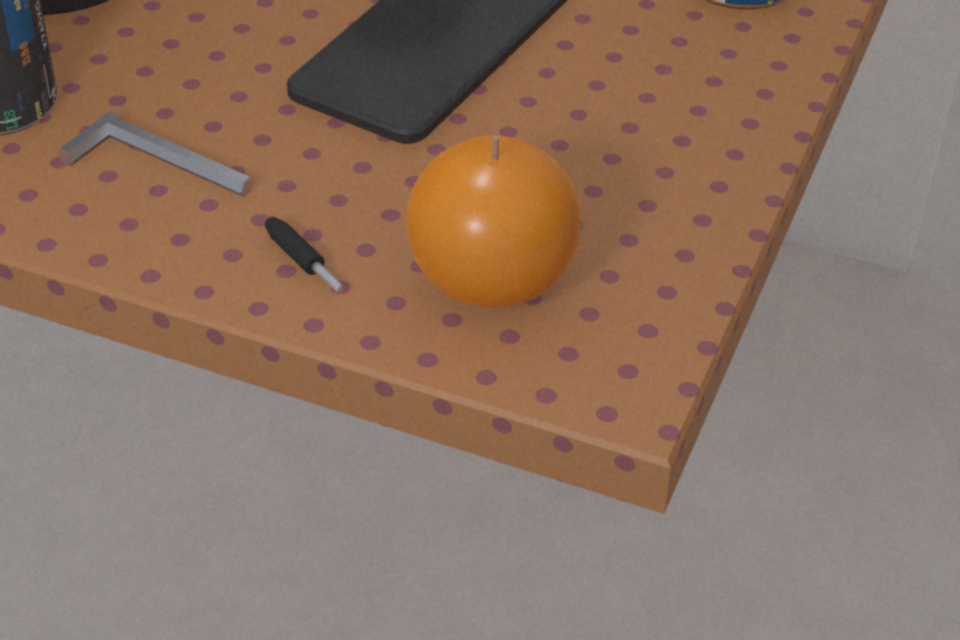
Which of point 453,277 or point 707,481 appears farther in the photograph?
point 707,481

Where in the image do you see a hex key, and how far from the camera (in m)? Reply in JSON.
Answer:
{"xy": [154, 149], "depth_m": 0.775}

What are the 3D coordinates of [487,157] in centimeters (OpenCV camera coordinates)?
(0.3, -6.3, 68.2)

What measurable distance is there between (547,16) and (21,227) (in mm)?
276

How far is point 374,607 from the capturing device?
142.5 centimetres

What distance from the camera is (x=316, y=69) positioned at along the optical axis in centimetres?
81.7

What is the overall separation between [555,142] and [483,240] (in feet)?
0.448

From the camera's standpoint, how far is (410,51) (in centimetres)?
82.8

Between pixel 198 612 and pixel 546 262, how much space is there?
0.821 metres

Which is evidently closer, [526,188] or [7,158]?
[526,188]

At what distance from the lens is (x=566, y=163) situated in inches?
30.80

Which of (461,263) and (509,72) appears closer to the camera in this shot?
(461,263)

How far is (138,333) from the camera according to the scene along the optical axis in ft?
2.383

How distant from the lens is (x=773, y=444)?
1561mm

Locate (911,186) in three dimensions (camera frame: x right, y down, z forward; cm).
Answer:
(40.6, -12.6, 166.3)

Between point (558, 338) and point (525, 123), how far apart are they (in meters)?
0.141

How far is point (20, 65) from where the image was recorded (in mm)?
768

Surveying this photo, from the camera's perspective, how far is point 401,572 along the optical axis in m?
1.451
